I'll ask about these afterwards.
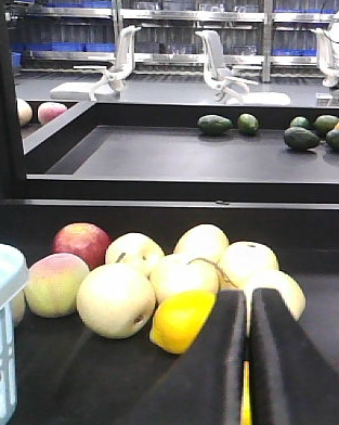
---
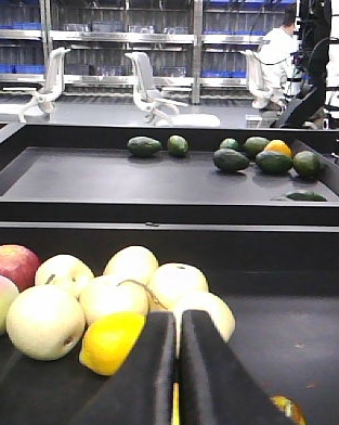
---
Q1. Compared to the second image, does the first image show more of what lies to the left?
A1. yes

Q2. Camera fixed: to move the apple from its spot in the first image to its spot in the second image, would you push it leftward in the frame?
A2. yes

